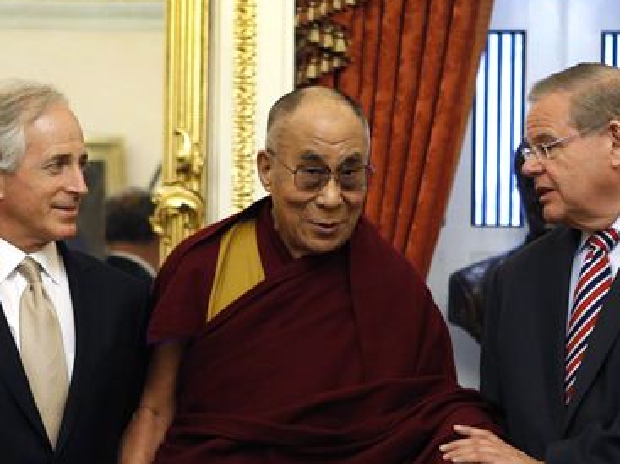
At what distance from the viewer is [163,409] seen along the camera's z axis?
4336 millimetres

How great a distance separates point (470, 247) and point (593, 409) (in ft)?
7.73

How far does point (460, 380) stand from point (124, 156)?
1.45 meters

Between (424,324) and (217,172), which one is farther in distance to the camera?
(217,172)

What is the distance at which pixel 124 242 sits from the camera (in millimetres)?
6021

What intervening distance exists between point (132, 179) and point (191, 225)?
0.85 feet

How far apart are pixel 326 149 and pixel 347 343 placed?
471 mm

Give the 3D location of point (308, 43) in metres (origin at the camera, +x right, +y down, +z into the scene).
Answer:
(-0.01, -0.67, 6.21)

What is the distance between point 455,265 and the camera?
20.7 ft

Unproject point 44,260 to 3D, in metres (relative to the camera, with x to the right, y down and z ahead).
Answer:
(-0.64, 0.07, 4.22)

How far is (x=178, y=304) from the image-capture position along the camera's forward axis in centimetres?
427

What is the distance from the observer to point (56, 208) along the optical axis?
4.15 metres

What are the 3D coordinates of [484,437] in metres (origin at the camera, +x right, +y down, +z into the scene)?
(0.40, 0.48, 4.06)

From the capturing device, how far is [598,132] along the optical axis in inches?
163

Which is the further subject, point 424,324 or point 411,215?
point 411,215

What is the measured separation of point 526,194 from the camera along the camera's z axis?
6263 millimetres

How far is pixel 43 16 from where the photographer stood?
6146mm

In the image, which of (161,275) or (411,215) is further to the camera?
(411,215)

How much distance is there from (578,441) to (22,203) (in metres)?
1.41

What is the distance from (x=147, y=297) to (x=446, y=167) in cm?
205

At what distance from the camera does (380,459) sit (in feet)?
13.2
